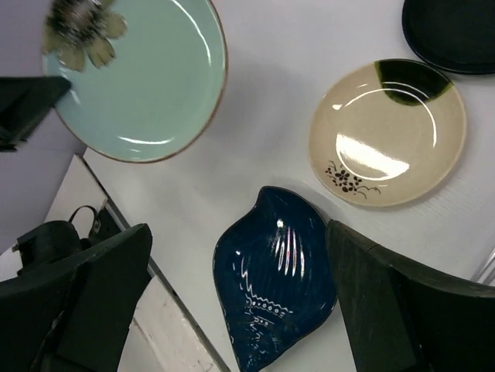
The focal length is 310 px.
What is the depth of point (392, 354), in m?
0.083
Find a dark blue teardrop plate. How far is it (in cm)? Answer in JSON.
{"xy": [278, 287], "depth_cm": 33.8}
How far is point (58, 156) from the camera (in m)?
0.674
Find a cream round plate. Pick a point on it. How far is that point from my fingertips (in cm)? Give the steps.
Where the fingertips would meet: at (238, 227), depth ~ 14.9 cm
Cream round plate: at (387, 132), depth ~ 31.3 cm
Forward = object depth - fingertip depth = 31.3 - 14.9 = 16.4 cm
Right of the fingertips ~ 14.7 cm
Down from the fingertips ~ -7.7 cm
Distance = sqrt(forward**2 + right**2 + down**2) = sqrt(16.4**2 + 14.7**2 + (-7.7)**2) = 23.3 cm
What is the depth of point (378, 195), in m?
0.310
